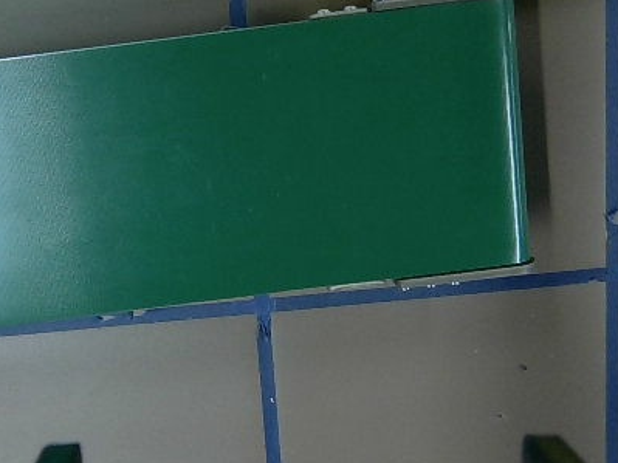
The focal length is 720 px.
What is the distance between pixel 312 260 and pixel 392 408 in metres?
0.16

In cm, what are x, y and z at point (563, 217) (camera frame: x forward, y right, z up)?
(49.4, 16.7, 1.0)

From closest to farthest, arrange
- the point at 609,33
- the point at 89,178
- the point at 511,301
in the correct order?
the point at 89,178
the point at 609,33
the point at 511,301

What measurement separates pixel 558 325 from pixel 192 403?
0.837ft

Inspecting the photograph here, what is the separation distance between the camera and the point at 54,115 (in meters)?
0.38

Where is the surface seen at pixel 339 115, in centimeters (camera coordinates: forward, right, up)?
(39.5, 1.7, 6.4)

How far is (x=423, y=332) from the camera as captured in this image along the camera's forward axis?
502 millimetres

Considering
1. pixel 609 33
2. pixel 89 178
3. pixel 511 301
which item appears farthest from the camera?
pixel 511 301

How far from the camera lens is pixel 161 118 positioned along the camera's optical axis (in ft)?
1.27

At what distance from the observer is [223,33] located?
14.98 inches

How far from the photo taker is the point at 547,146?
48.2 cm

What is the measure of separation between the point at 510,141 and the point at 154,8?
0.749 feet

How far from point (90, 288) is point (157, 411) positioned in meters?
0.13

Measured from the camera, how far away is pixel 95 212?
394 mm

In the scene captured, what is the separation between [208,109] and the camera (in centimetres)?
38.8

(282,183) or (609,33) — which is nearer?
(282,183)

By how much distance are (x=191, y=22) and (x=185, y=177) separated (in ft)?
0.37

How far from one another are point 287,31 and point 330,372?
238 mm

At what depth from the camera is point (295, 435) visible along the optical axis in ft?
1.68

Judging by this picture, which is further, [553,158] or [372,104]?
[553,158]

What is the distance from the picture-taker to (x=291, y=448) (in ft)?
1.68

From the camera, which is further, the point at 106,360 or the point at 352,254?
the point at 106,360

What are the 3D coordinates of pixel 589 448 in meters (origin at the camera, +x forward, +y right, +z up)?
(0.533, 0.196, -0.152)
